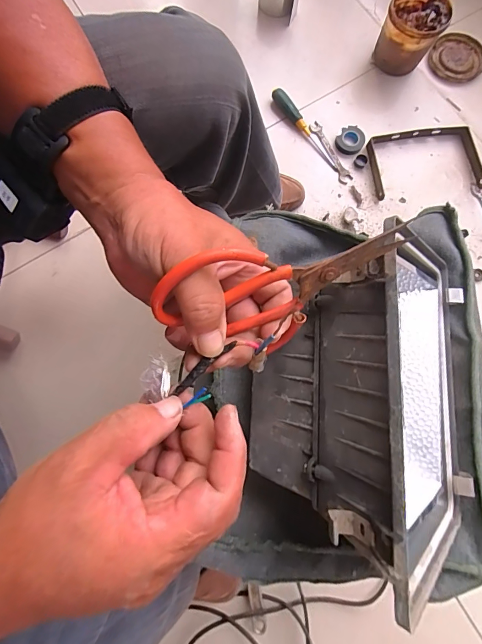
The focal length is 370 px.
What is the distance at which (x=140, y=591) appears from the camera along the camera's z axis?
0.591 feet

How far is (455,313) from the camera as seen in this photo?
0.412 metres

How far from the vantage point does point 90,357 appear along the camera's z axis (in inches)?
28.76

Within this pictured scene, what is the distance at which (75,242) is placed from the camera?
0.732m

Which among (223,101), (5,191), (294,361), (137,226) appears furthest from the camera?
(294,361)

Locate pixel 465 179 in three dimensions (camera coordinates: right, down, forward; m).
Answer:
(0.462, -0.302, 0.720)

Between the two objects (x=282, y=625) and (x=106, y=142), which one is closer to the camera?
(x=106, y=142)

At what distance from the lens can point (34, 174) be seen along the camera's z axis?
0.246 metres

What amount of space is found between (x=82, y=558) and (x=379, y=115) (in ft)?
2.861

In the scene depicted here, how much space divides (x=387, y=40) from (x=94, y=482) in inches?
34.95

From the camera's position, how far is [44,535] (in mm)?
176

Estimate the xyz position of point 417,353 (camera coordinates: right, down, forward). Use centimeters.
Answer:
(18.5, 2.6, 40.5)

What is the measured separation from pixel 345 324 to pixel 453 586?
250 millimetres

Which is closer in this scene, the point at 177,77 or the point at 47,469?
the point at 47,469

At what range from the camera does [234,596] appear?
688 mm

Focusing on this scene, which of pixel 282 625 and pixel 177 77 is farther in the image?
pixel 282 625

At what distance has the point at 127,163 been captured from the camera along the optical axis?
22.3 cm

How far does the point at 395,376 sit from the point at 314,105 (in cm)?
71.7

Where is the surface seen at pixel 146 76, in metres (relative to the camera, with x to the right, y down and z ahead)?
(-0.075, -0.196, 0.254)

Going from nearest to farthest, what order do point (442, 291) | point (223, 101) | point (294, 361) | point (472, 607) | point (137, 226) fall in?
point (137, 226), point (223, 101), point (294, 361), point (442, 291), point (472, 607)

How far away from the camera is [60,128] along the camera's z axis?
8.46 inches

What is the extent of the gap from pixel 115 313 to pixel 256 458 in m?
0.469

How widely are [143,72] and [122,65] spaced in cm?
1.9
